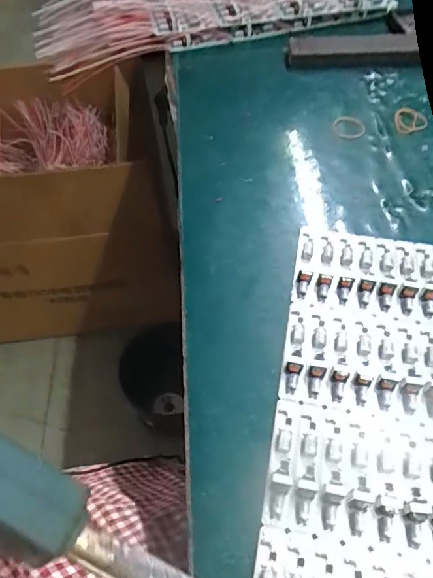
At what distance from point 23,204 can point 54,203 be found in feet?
0.187

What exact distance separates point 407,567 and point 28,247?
814 millimetres

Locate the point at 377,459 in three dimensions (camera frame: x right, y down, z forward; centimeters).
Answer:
(9.5, 10.1, 26.8)

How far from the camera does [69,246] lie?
0.877m

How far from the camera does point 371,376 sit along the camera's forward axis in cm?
29.8

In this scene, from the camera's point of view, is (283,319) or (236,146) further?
(236,146)

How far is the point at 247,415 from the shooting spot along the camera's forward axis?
0.292 meters

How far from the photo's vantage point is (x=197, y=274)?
1.158 ft

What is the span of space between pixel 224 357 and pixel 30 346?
3.141 feet

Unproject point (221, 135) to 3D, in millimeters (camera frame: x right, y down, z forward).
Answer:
(5, -148, 445)

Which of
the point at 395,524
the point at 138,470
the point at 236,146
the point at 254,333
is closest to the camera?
the point at 395,524

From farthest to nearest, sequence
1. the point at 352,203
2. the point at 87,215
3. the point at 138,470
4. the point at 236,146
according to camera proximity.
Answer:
the point at 87,215
the point at 138,470
the point at 236,146
the point at 352,203

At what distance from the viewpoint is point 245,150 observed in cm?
42.7

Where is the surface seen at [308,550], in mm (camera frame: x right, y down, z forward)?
(50, 142, 244)

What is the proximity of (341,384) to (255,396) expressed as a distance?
0.056 meters

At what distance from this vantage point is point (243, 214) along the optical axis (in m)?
0.386

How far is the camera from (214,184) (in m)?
0.404

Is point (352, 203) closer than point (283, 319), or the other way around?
point (283, 319)

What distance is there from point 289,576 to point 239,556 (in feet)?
0.091

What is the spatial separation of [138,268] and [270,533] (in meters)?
0.772

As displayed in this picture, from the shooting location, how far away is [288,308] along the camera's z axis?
333 millimetres

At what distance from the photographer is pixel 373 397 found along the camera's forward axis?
29.1 centimetres
